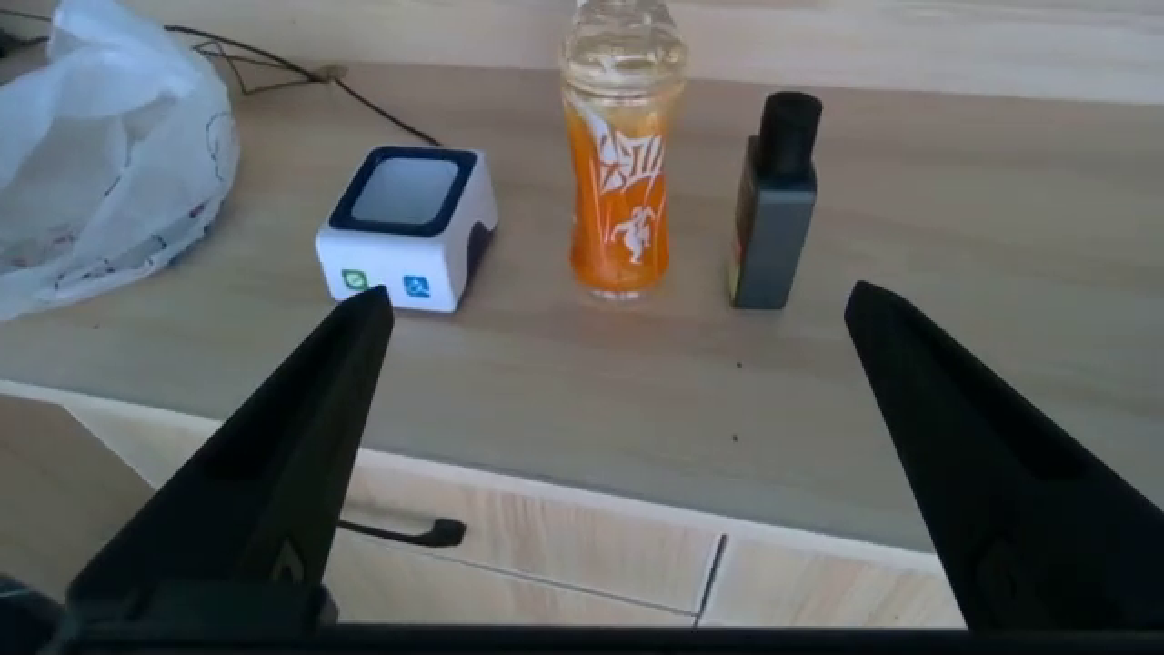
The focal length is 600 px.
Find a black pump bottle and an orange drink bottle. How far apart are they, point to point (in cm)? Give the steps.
Black pump bottle: pixel (775, 206), depth ≈ 33.8 cm
Orange drink bottle: pixel (624, 162), depth ≈ 32.8 cm
Difference in the image plane ≈ 8.9 cm
Depth difference = 33.8 - 32.8 = 1.0 cm
Straight-line distance = √(difference in the image plane² + depth difference²) = √(8.9² + 1.0²) = 9.0 cm
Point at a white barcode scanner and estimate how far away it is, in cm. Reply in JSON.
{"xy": [408, 226], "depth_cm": 38.9}
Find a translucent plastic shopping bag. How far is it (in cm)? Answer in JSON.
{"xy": [100, 155], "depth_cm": 56.7}
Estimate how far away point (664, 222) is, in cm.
38.4
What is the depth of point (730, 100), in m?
0.598
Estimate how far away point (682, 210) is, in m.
0.491
